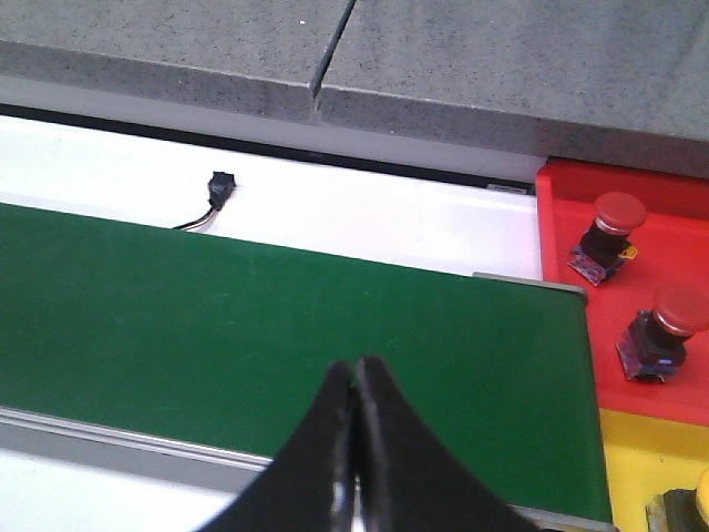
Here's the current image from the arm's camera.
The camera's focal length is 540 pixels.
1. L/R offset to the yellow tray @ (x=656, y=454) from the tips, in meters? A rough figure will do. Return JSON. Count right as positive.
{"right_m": 0.20}
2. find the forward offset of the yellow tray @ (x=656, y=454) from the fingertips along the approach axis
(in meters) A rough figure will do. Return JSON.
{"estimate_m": 0.20}
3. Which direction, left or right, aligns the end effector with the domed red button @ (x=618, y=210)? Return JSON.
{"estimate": "right"}
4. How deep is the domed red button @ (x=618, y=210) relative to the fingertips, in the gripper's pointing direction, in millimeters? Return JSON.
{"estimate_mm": 305}
